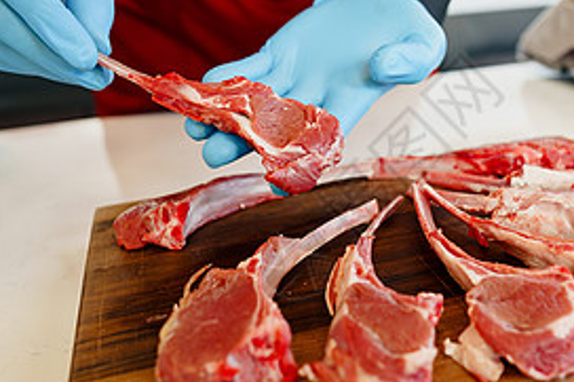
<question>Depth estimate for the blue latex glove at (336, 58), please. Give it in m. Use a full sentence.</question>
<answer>The z-distance from the camera to the blue latex glove at (336, 58) is 0.508m.</answer>
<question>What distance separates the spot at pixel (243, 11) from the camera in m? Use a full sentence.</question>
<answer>Measured from the camera, the spot at pixel (243, 11) is 0.673m away.</answer>
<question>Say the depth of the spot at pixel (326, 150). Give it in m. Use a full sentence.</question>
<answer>From the viewpoint of this photo, the spot at pixel (326, 150) is 0.432m away.</answer>
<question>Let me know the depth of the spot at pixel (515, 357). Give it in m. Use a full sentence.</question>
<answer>In camera coordinates, the spot at pixel (515, 357) has a depth of 0.349m.</answer>
